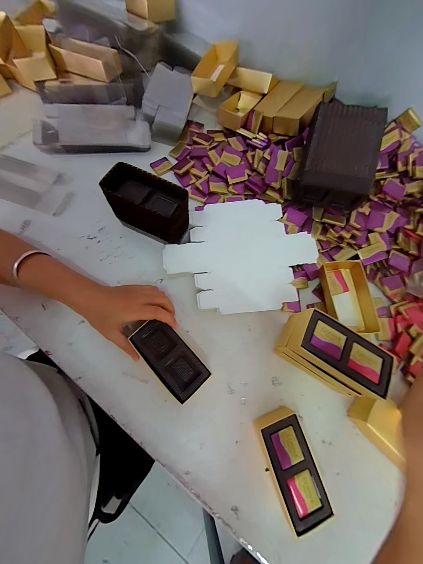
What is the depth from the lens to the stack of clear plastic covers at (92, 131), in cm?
37.4
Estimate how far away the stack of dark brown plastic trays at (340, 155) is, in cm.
34.9
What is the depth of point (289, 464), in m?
0.239
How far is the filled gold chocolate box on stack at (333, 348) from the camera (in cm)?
24.4
